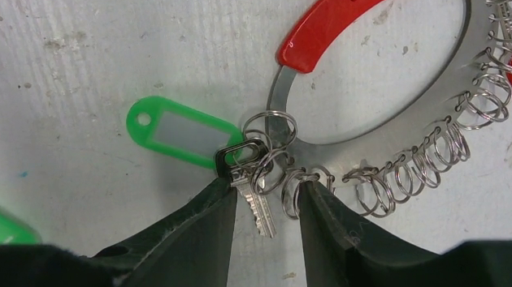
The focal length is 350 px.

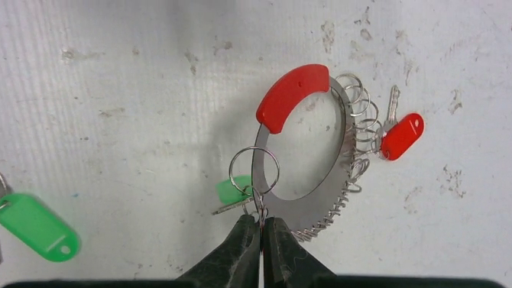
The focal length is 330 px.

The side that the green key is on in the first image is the left.
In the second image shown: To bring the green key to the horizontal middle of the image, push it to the right.
